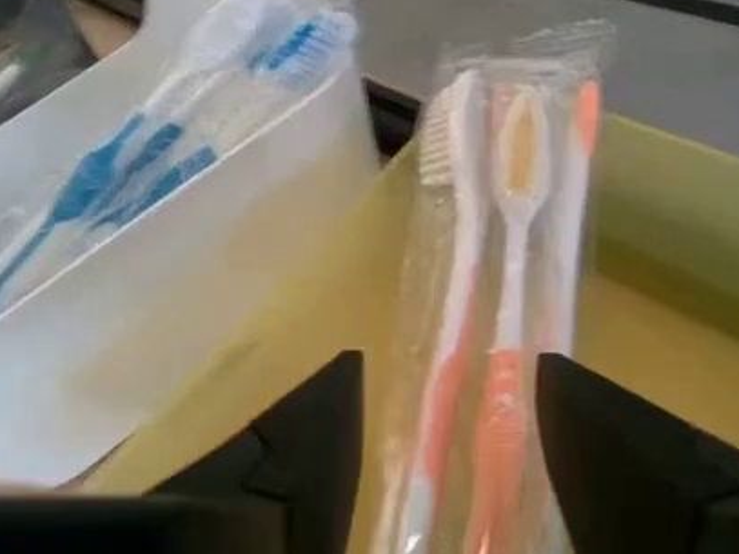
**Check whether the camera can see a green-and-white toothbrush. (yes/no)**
No

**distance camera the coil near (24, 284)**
Not in frame

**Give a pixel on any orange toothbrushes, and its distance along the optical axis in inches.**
(498, 300), 5.7 inches

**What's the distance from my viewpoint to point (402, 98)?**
Roughly 10.0 inches

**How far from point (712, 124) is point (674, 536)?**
Roughly 55.6 inches

